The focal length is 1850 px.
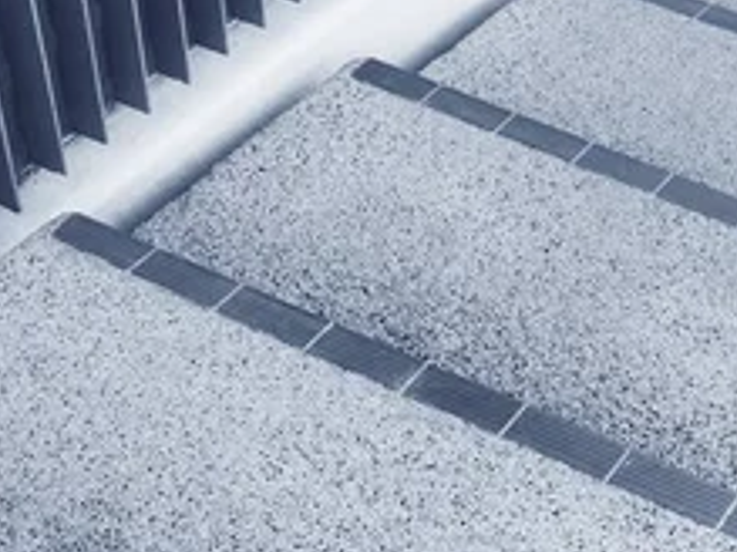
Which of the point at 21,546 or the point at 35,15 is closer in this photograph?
the point at 21,546

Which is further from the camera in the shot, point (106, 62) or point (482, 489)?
point (106, 62)

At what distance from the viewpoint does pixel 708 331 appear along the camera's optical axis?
118 inches

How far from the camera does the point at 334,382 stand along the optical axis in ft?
9.07

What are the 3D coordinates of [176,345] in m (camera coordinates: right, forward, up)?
(-0.29, 2.83, -0.10)

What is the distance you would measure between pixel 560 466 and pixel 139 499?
59 centimetres

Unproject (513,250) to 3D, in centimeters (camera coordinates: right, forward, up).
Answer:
(25, 317, 4)

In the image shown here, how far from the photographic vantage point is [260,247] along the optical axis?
3.21 meters

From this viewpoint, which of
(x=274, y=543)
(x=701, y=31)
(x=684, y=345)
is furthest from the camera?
(x=701, y=31)

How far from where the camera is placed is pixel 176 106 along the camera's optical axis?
3458 mm

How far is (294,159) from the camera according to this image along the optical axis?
3.39 m

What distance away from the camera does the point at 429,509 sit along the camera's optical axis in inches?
101

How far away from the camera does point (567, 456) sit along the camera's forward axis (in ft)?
8.70

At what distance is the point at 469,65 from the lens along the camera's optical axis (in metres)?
3.88

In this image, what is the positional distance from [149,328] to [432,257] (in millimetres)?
543

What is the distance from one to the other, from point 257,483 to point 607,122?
4.59 feet

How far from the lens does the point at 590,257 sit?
10.3 feet

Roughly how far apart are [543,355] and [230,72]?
95 cm

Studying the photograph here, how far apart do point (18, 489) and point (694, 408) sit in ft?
3.36

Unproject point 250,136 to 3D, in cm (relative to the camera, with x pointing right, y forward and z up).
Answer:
(-23, 360, 27)

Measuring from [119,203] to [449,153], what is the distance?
61 centimetres

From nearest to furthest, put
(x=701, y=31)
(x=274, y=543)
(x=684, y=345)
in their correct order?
(x=274, y=543) < (x=684, y=345) < (x=701, y=31)
